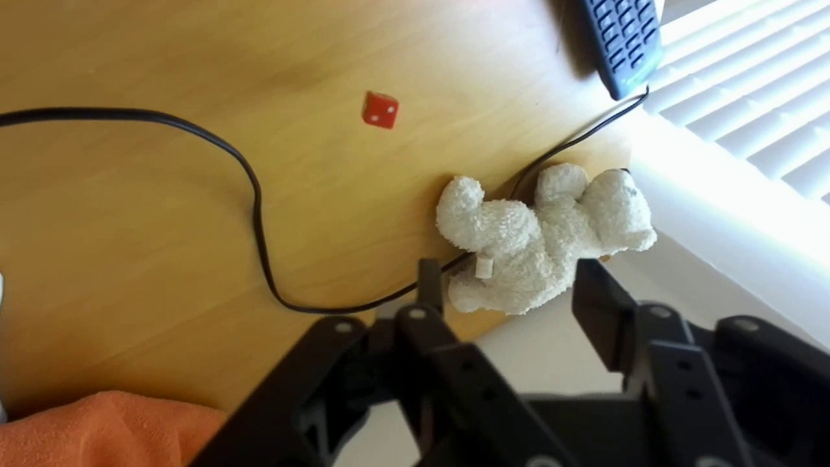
Suppose a gust pushed the white plush bear leftward in the camera's view. Would that bring it nearer to the red die near <380, 112> side to side? Answer in JSON.
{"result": "yes"}
Which way would a fan aimed from the red die near <380, 112> at the white plush bear push the air, right or left as seen by the camera? Answer in JSON.
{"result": "right"}
Would the white plush bear have a bigger row number than the red die near <380, 112> in an image array where row 0 is the top? Answer in JSON.
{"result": "yes"}
